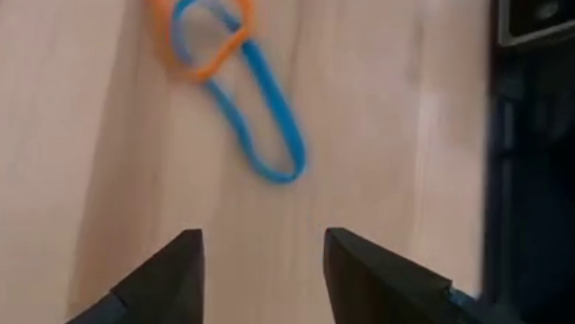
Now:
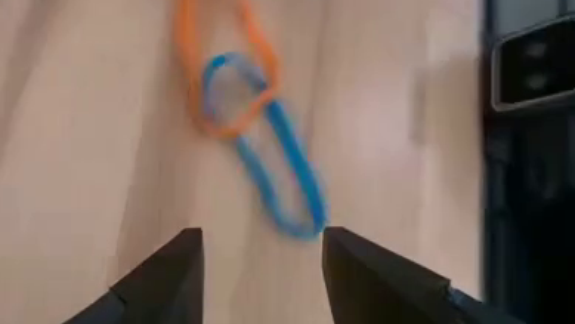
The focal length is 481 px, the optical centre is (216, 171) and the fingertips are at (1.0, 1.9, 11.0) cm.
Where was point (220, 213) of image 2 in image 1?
[194, 161]
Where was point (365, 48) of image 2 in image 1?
out of view
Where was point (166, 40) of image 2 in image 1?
out of view
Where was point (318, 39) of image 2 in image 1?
out of view
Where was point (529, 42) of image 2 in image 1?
out of view
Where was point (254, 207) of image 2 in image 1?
[230, 151]
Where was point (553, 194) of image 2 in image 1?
[564, 130]
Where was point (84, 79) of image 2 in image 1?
[52, 23]
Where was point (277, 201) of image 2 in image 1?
[254, 146]
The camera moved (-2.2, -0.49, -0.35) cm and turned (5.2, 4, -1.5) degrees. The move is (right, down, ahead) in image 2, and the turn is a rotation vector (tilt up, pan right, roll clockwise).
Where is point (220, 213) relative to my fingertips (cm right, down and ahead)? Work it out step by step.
Same point in image 1: (194, 161)
Lens distortion: small
Corrected for the turn = (194, 161) rotated by (-5.2, -4, 1.5) degrees = (160, 204)
Parallax in x = 160 − 220 = -60 px
Pixels from centre = 160 − 216 = -56 px
Depth = (focal length × move right − pixels from centre × move ahead) ÷ parallax = (481 × (-2.2) − (-56) × (-0.35)) ÷ (-60) = (-1058.2 − 19.6) ÷ (-60) = -1077.8 ÷ (-60) = 18.0 cm
Right of the camera = (x − centre x) × depth ÷ focal length = (220 − 216) × 18.0 ÷ 481 = 0.1 cm
Down from the camera = (y − centre y) × depth ÷ focal length = (213 − 171) × 18.0 ÷ 481 = 1.6 cm
From the fingertips = (right, down, depth) − fingertips = (0.1, 1.6, 18.0) − (1.0, 1.9, 11.0) = (-0.9, -0.3, 7.0) cm
Between the fingers? no
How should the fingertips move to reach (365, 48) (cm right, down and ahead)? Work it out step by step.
Same point in image 1: out of view, so can't triangulate
Estimated depth ≈ 22.8 cm
Right of the camera = (x − centre x) × depth ÷ focal length = (365 − 216) × 22.8 ÷ 481 = 7.1 cm
Down from the camera = (y − centre y) × depth ÷ focal length = (48 − 171) × 22.8 ÷ 481 = -5.8 cm
From the fingertips = (right, down, depth) − fingertips = (7.1, -5.8, 22.8) − (1.0, 1.9, 11.0) = (6.1, -7.7, 11.8) cm
Between the fingers? no
